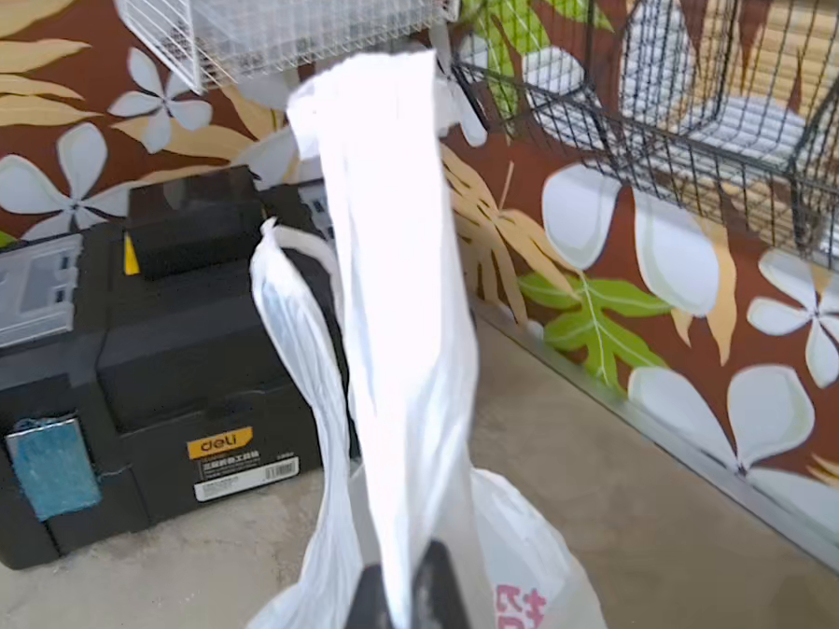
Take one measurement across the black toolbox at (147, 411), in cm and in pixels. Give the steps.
True size ≈ 23.3 cm
Endpoints: (84, 232), (183, 513)
Apparent size = sqrt((183 - 84)^2 + (513 - 232)^2) = 298 px
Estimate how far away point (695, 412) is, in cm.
57.4
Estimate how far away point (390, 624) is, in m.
0.080
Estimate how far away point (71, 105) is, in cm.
57.0
